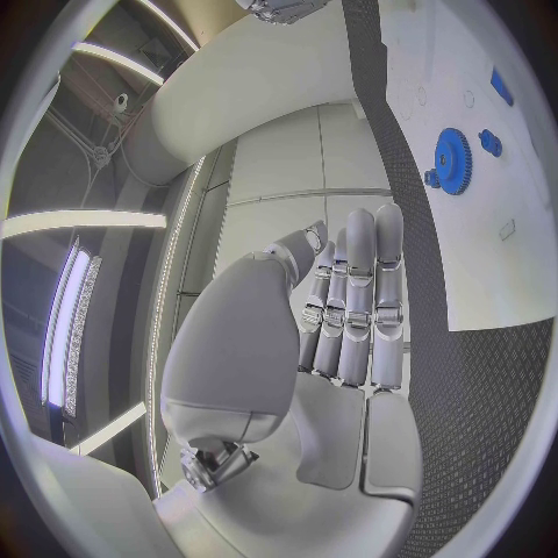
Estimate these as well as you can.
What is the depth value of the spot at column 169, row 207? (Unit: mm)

1544 mm

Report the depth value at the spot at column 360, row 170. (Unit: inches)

41.9 in

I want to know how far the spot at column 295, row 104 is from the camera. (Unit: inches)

33.6 in

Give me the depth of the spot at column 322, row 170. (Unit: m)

1.178 m

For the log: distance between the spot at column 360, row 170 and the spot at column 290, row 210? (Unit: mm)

650 mm

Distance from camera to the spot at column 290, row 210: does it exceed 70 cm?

Yes

